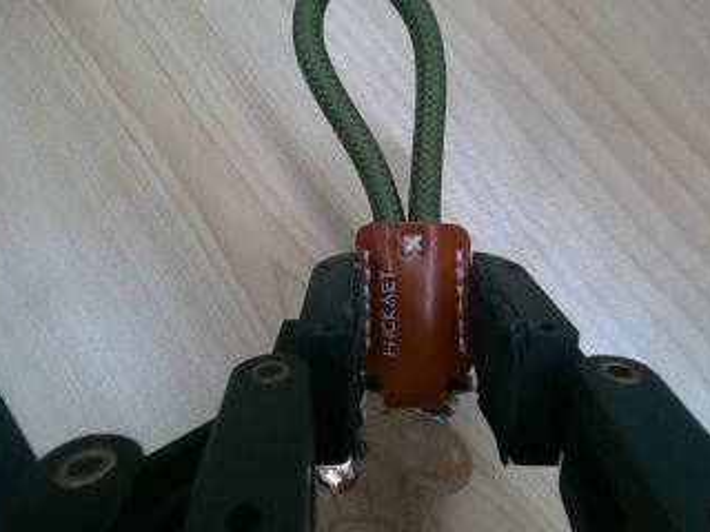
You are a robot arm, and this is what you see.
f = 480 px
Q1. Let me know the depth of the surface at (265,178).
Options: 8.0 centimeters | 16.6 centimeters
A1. 16.6 centimeters

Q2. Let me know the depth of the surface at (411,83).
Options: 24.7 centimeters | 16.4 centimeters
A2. 16.4 centimeters

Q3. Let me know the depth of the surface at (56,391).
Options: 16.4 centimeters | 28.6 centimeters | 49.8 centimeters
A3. 16.4 centimeters

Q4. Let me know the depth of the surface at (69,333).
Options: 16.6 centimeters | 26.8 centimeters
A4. 16.6 centimeters

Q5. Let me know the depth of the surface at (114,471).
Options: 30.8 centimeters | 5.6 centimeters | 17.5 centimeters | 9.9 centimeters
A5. 5.6 centimeters

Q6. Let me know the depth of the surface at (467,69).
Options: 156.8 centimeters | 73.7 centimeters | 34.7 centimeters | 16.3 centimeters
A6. 16.3 centimeters

